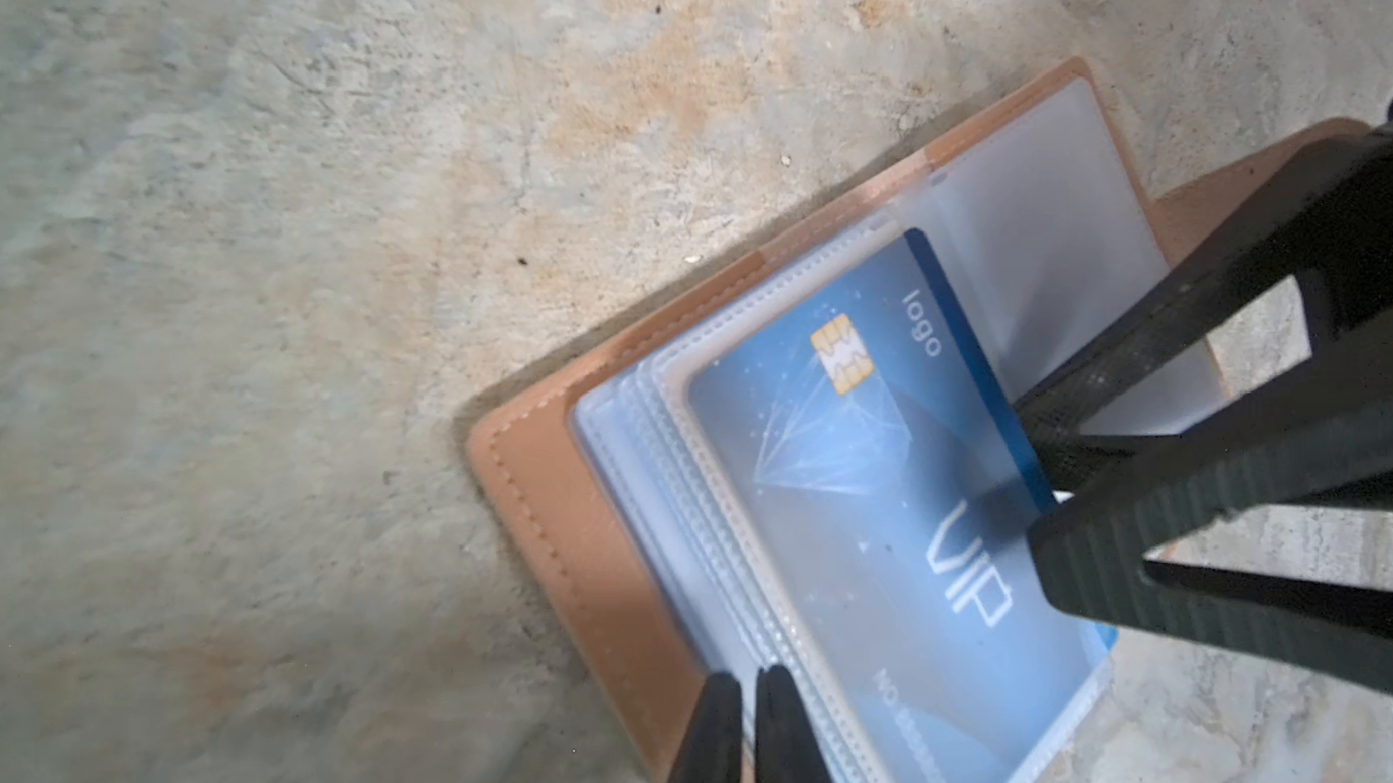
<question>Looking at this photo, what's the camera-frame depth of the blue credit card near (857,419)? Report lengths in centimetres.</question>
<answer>10.9</answer>
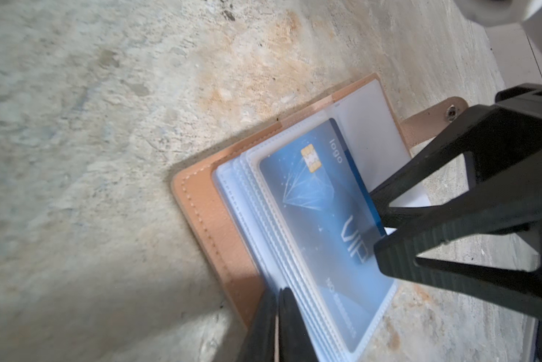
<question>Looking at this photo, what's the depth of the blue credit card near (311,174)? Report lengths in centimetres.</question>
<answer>11.2</answer>
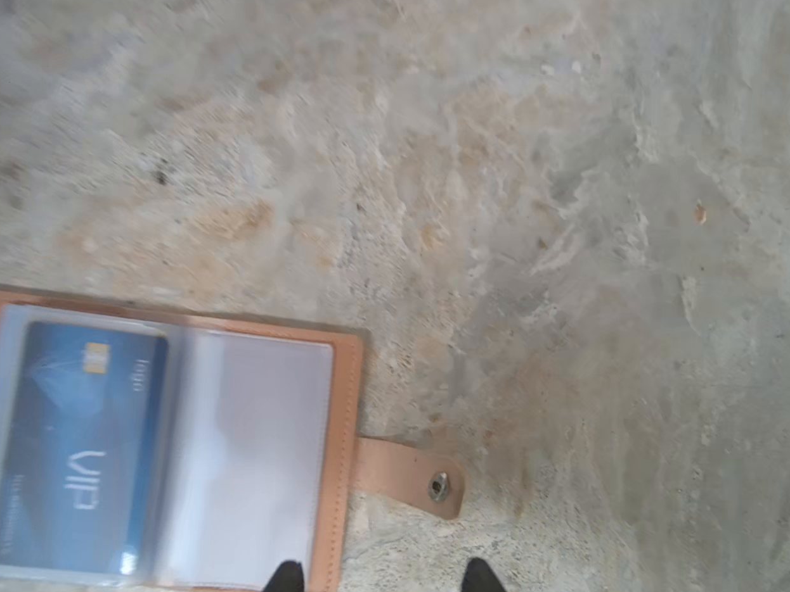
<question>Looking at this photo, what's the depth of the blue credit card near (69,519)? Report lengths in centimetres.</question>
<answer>16.3</answer>
